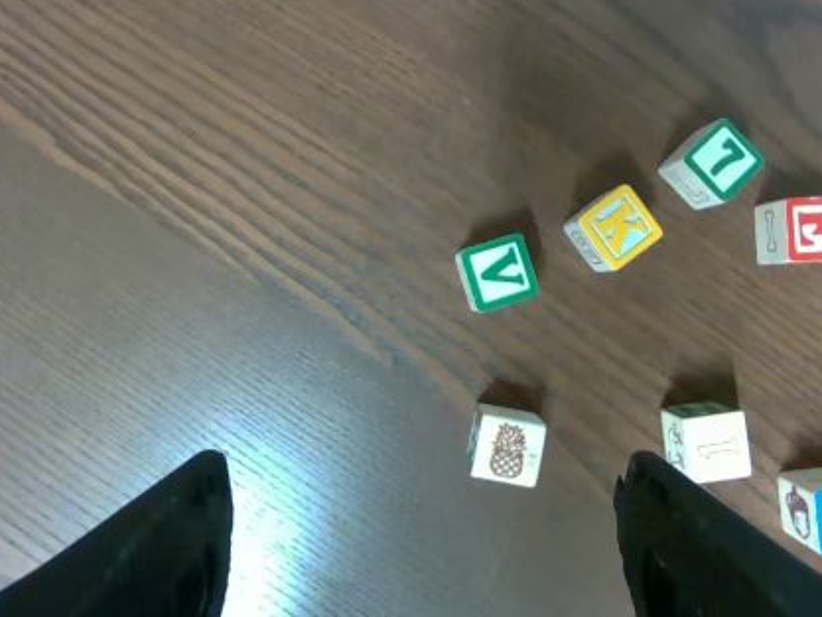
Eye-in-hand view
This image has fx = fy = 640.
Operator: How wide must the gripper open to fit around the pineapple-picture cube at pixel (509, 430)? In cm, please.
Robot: 3.3
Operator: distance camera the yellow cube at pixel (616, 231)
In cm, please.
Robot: 29.8
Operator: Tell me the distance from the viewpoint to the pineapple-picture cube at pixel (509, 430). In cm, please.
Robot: 29.3
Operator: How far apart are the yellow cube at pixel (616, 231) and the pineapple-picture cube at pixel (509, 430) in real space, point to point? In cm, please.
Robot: 10.4
